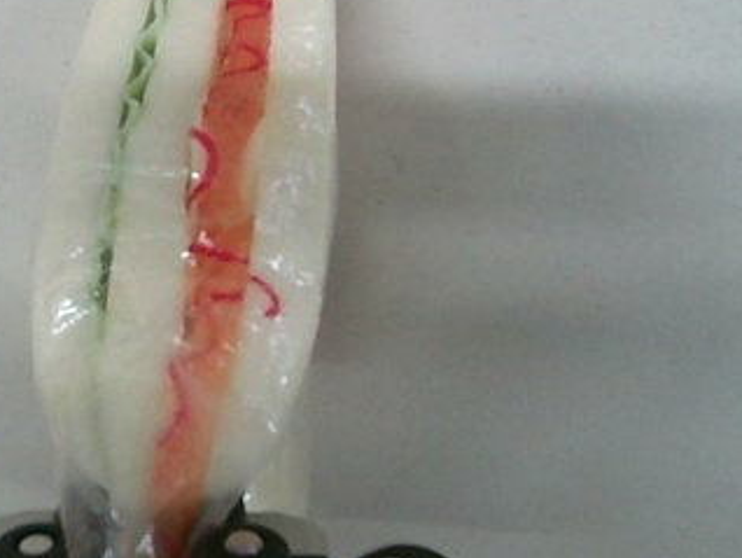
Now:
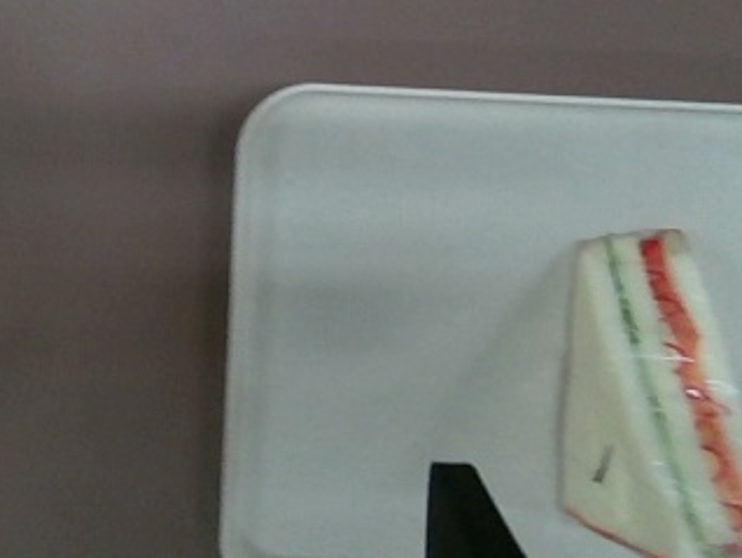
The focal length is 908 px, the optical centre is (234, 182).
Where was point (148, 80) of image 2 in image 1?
out of view
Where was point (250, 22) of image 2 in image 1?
out of view
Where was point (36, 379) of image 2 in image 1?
out of view
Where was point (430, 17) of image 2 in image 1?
out of view
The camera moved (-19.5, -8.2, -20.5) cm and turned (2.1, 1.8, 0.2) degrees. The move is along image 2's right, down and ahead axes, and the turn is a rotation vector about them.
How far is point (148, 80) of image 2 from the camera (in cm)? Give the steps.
In image 1: out of view, so can't triangulate
Depth by eye ~ 41.5 cm
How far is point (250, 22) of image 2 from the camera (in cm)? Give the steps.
In image 1: out of view, so can't triangulate
Depth by eye ~ 40.8 cm
